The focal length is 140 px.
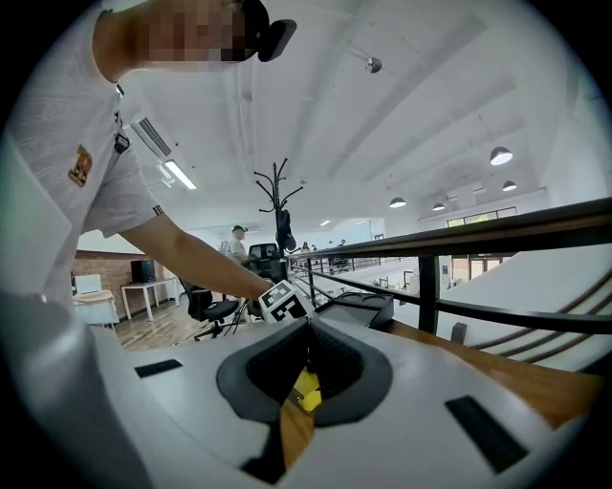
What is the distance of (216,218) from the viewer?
15.173 ft

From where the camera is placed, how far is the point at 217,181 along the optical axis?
428.1cm

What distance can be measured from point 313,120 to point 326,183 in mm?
2872

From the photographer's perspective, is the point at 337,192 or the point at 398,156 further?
the point at 337,192

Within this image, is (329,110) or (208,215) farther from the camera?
(208,215)

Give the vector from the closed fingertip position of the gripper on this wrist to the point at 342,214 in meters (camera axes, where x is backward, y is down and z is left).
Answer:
(-5.865, -1.320, -1.579)

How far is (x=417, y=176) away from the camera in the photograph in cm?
486.2

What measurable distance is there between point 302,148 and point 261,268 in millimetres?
3716

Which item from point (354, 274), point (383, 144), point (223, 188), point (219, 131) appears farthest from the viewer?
point (354, 274)

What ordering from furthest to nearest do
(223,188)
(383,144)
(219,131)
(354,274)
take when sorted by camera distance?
(354,274) > (223,188) > (383,144) > (219,131)

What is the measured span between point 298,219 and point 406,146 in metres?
4.622

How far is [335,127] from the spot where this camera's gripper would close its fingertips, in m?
4.334

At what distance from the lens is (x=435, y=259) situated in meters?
0.350

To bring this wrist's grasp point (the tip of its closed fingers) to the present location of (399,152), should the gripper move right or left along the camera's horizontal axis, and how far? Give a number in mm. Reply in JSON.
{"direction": "right", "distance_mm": 3213}

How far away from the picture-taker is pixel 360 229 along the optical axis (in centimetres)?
674.6

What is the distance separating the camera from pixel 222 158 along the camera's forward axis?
3.322 meters

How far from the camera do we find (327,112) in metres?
2.604

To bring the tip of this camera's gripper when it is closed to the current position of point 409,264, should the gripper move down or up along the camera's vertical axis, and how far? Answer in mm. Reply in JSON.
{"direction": "down", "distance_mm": 853}

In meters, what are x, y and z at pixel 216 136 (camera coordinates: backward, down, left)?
(-2.576, -2.521, 2.079)

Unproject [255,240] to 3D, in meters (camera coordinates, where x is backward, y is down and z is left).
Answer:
(-5.335, -0.149, 1.912)

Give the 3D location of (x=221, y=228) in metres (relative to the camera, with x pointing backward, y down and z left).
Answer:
(-5.028, -0.586, 3.218)

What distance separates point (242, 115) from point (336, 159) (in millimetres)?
3231

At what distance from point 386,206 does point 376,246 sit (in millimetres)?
7344

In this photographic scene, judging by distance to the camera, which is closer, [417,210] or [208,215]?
[208,215]

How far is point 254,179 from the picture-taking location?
15.165ft

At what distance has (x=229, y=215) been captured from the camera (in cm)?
475.4

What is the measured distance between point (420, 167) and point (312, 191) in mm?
4459
